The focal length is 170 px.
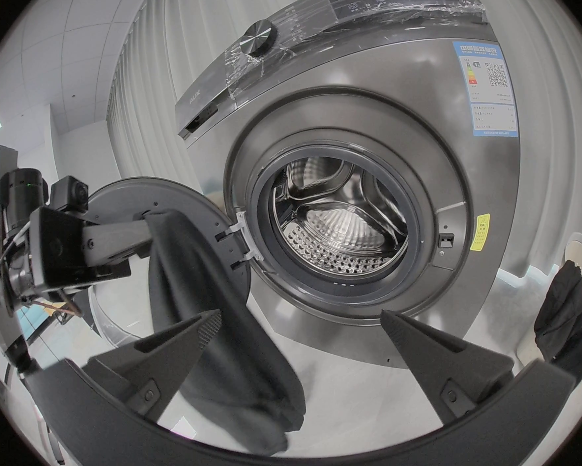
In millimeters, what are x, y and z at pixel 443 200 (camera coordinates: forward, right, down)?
(167, 191, -39)

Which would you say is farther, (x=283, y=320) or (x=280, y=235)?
(x=283, y=320)

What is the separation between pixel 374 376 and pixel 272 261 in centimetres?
47.3

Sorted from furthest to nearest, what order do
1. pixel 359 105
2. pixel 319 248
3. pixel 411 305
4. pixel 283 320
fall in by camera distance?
pixel 319 248 → pixel 283 320 → pixel 411 305 → pixel 359 105

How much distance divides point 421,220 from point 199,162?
0.443 metres

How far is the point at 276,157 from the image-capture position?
0.254 meters

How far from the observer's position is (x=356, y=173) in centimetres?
46.1

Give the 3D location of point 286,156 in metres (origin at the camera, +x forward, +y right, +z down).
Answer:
(0.243, -0.007, -0.115)

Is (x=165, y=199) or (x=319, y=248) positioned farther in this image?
(x=319, y=248)

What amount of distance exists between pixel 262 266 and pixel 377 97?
1.365 ft

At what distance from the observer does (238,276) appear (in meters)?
0.386

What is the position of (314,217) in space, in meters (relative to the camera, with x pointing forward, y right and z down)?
(0.639, 0.089, -0.058)

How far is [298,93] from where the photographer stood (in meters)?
0.182

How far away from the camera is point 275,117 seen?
0.222 meters

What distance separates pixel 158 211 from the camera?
27.5 centimetres

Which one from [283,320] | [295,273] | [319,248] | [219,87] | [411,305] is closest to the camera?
[219,87]

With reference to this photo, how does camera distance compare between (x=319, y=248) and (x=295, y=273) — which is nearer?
(x=295, y=273)

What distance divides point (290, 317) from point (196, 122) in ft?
1.839

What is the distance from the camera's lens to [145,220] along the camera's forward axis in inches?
10.17

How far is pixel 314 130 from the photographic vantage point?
21.0 cm

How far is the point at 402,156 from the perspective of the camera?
0.564 feet

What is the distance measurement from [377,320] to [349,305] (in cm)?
7.1

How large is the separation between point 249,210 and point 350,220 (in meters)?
0.360
